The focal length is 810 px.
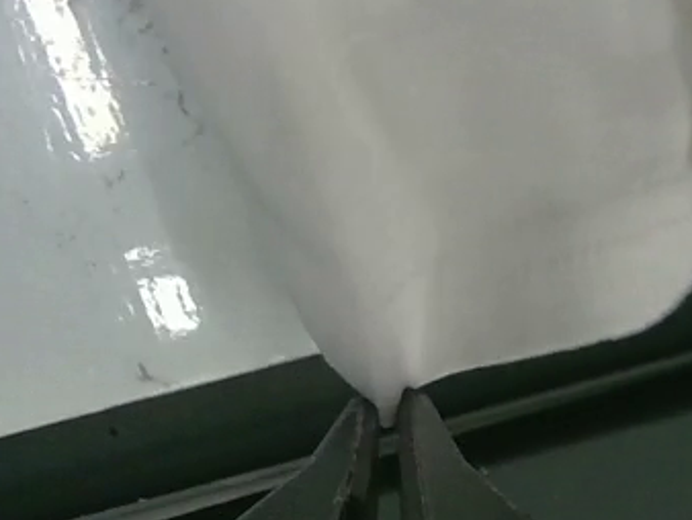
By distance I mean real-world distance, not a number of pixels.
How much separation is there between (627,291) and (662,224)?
16 mm

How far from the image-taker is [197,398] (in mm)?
172

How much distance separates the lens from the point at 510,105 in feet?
0.503

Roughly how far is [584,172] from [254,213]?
6.5cm

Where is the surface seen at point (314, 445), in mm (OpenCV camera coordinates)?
(-7, 42, 182)

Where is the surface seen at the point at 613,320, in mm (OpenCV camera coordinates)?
(58, 13, 170)

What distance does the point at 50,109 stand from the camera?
0.476 feet

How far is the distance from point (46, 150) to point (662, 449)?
15.2 cm

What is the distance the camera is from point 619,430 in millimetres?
186

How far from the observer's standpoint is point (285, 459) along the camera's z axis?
18.3cm

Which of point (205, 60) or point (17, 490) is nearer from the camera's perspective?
point (205, 60)

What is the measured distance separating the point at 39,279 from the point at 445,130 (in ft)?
0.271

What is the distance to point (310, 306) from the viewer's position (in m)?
0.164

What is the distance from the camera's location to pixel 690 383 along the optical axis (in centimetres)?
18.5

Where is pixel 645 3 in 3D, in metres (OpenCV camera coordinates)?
(0.055, -0.047, 0.147)

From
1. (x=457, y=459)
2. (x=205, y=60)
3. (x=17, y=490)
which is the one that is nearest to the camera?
(x=457, y=459)

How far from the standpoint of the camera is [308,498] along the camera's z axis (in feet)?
0.308

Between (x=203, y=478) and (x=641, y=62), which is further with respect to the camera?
(x=203, y=478)

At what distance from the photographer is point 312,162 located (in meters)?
0.151

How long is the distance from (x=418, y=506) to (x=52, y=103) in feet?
0.319

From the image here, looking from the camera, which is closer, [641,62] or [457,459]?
[457,459]

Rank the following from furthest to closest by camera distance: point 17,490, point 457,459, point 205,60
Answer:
point 17,490 → point 205,60 → point 457,459

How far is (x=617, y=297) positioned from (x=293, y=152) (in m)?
0.075
